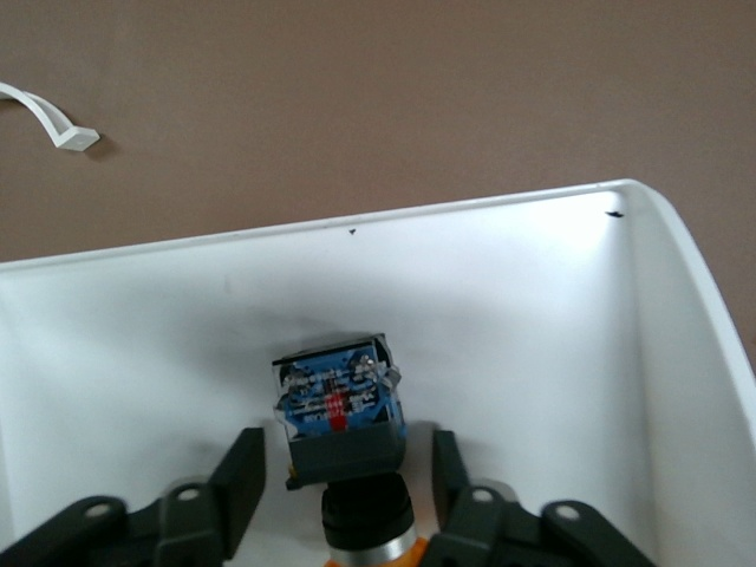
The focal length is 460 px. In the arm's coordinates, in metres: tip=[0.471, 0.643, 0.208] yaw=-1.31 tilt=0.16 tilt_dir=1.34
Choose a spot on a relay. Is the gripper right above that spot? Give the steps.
Relay: at (337, 405)
Spot straight below the gripper: (350, 451)
Offset right in the picture ≈ -0.002 m
Offset up in the picture ≈ 0.021 m
Picture right, in the arm's axes = (cos(yaw), sin(yaw)) = (cos(-1.31), sin(-1.31)) = (0.258, -0.966)
Picture up, in the arm's axes = (-sin(yaw), cos(yaw)) = (0.966, 0.258)
Move = offset right × picture right + offset up × picture up = -0.002 × (0.258, -0.966) + 0.021 × (0.966, 0.258) = (0.020, 0.007) m
Goal = tip + move = (0.471, 0.643) + (0.020, 0.007) = (0.491, 0.650) m
Distance to move = √(0.020² + 0.007²) = 0.021 m
Lined up (within 0.02 m)? 0.021 ≥ 0.02, so no
